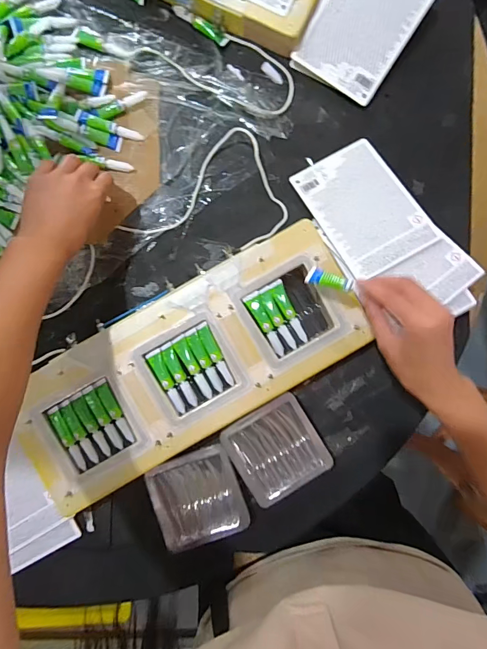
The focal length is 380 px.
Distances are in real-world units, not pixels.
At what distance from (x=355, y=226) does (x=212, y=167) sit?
7.85 inches

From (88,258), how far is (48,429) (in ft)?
0.697

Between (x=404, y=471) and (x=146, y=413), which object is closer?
(x=146, y=413)

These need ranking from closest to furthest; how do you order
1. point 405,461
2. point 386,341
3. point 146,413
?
point 386,341 → point 146,413 → point 405,461

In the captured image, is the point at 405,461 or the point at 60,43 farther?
the point at 405,461

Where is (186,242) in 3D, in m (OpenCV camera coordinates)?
(-0.074, -0.106, 0.495)

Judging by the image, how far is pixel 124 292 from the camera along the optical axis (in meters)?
0.495

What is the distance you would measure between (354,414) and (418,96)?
0.429 meters

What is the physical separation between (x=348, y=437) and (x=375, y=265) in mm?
221

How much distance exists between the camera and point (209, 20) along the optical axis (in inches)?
19.01

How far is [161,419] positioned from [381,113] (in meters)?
0.483

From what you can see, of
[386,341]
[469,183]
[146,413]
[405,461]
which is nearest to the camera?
[386,341]

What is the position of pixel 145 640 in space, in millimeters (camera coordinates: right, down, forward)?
(-114, 368, 448)

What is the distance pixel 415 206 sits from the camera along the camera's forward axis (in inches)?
17.99

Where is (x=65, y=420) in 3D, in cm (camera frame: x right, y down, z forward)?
(-21.0, 11.3, 45.5)

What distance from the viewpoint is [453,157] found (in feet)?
1.631

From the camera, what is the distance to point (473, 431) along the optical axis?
1.120ft

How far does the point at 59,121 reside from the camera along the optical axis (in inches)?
18.25

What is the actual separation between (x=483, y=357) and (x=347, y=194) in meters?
1.077

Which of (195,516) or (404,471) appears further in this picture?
(404,471)

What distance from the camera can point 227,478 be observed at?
467mm

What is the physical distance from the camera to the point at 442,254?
0.447 metres

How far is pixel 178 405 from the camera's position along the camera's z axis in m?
0.455
